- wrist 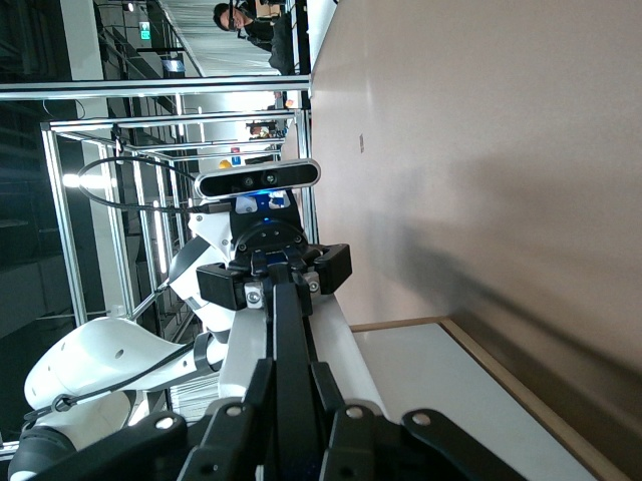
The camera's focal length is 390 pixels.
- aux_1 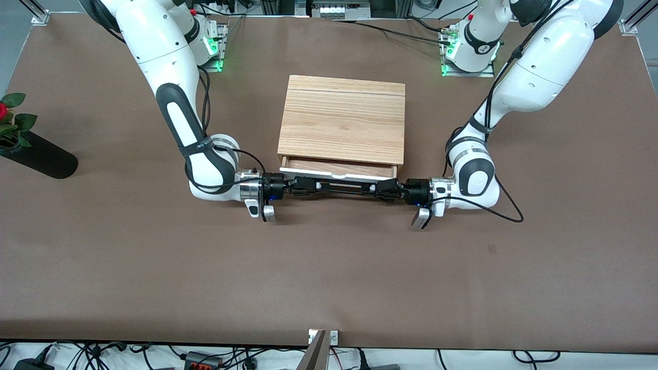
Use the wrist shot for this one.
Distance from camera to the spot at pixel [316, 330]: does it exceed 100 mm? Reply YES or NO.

YES

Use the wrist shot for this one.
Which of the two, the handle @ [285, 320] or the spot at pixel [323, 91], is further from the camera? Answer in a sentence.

Comparing the handle @ [285, 320] with the spot at pixel [323, 91], the object at greater depth is the spot at pixel [323, 91].

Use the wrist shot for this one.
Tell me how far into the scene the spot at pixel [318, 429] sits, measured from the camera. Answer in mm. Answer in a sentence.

The range from the camera to the spot at pixel [318, 429] is 120 mm.

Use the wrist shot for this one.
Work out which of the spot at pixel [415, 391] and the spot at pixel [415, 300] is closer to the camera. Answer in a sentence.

Between the spot at pixel [415, 391] and the spot at pixel [415, 300], the lens is nearest to the spot at pixel [415, 391].

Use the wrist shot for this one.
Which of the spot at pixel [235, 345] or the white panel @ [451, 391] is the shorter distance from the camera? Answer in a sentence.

Of the white panel @ [451, 391] and the spot at pixel [235, 345], the one nearer the lens is the spot at pixel [235, 345].

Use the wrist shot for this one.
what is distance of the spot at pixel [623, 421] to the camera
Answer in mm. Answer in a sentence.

By my estimate, the spot at pixel [623, 421] is 189 mm from the camera.

